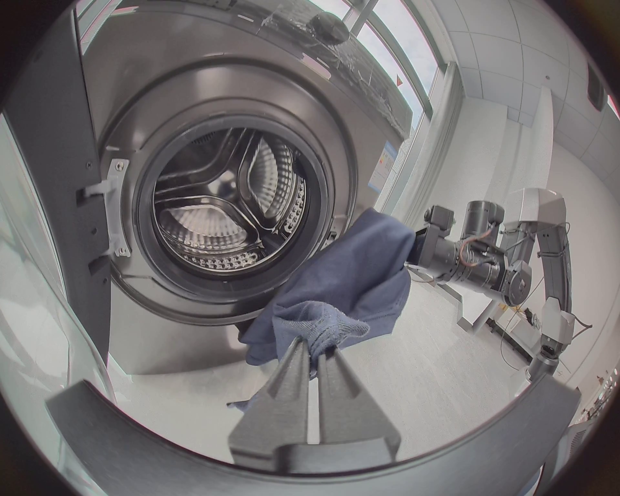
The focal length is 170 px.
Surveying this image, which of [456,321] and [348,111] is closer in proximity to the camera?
[348,111]

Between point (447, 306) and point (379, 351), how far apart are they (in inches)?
60.16

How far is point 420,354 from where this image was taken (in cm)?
74.8

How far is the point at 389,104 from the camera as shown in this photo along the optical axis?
0.25 metres

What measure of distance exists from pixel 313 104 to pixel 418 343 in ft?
3.97

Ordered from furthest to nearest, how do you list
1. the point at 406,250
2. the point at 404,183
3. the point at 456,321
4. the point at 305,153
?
1. the point at 404,183
2. the point at 456,321
3. the point at 305,153
4. the point at 406,250

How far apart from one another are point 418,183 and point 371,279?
78.96 inches

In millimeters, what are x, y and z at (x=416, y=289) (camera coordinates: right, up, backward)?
(1186, -463, -1642)

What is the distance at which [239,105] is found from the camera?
0.516 ft

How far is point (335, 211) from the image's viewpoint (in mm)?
349

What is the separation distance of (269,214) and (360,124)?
434mm

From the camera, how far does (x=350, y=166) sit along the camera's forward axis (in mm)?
298

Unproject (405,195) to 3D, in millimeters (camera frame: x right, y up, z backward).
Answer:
(1096, 601, -1721)

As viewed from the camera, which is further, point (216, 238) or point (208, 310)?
point (216, 238)

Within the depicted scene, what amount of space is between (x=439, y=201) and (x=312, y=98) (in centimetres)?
233.5

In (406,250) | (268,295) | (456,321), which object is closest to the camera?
(406,250)

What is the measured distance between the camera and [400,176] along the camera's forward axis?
1.79 meters

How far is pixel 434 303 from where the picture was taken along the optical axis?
59.52 inches

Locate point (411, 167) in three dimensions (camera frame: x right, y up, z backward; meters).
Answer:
(1.193, 0.952, -1.675)

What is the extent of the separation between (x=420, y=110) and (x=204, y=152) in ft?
7.62

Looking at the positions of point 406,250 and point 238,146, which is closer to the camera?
point 406,250

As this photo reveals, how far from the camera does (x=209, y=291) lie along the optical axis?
0.896ft

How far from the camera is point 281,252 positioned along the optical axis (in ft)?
1.31
